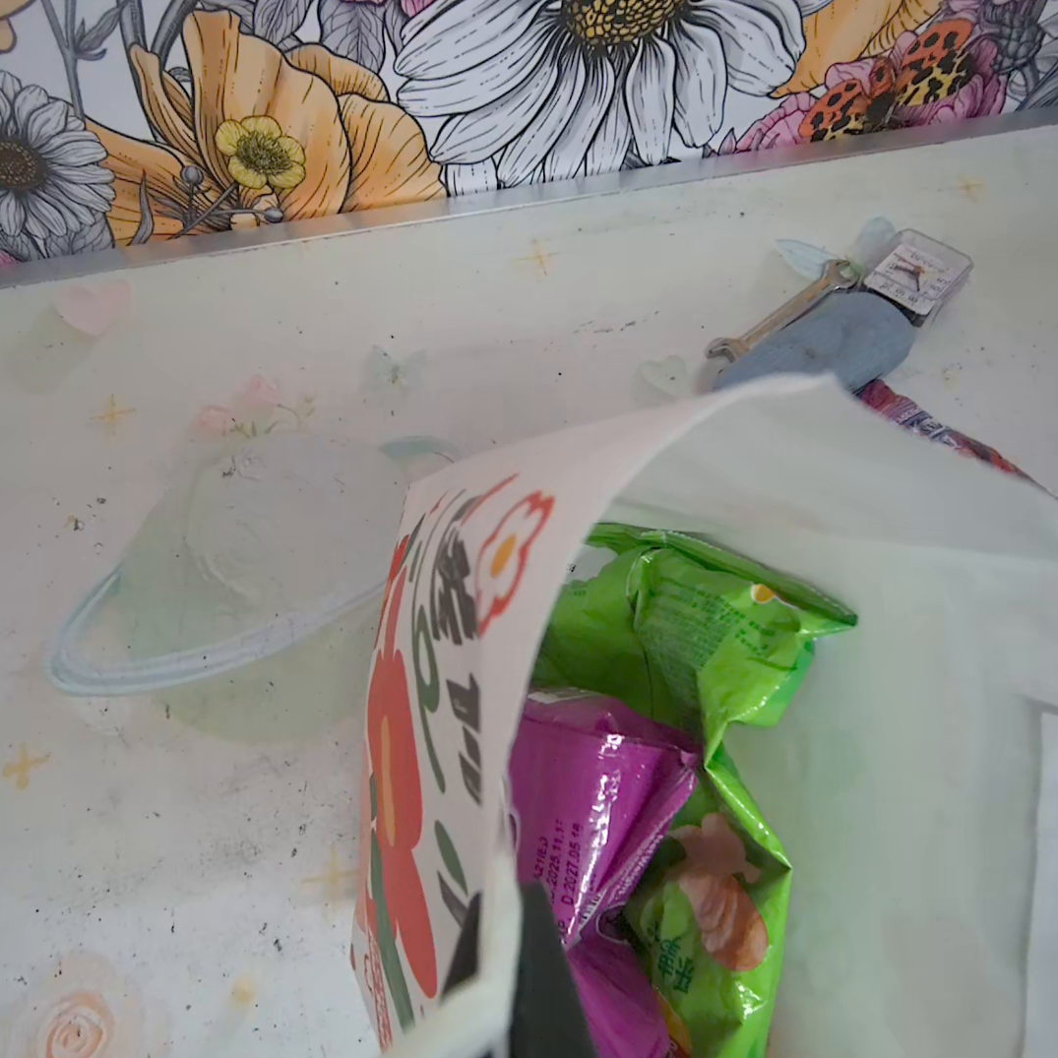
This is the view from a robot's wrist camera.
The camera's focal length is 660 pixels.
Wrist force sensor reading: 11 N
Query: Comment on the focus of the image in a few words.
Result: Soft overall, with a blurry near foreground
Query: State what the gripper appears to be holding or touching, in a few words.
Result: Apparently the edge of a white printed bag
Query: With the gripper opened to 40 mm, will the thing @ (913, 271) fit between the fingers? Return JSON.
Result: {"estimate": false}
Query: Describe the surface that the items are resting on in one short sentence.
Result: It is a pale, slightly dirty surface printed with faint pastel designs such as stars, hearts and a ringed planet.
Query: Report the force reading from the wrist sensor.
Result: 11 N
